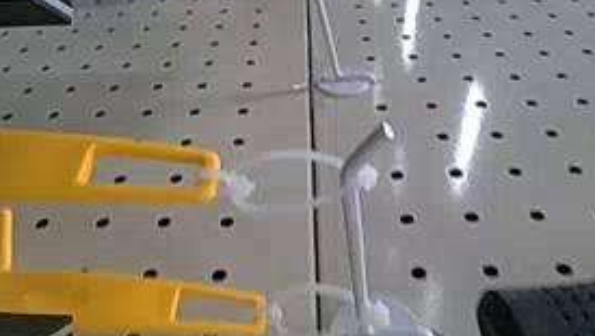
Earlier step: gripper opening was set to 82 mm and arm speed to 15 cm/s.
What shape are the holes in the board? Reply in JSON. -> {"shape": "round"}
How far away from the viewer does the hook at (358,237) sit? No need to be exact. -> 13 cm
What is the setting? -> A pegboard store display
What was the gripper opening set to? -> 82 mm
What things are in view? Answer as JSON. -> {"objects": ["perforated board", "metal hooks", "yellow handles", "clear plastic loops", "black ridged object"]}
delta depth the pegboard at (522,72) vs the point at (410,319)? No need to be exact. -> 13 cm
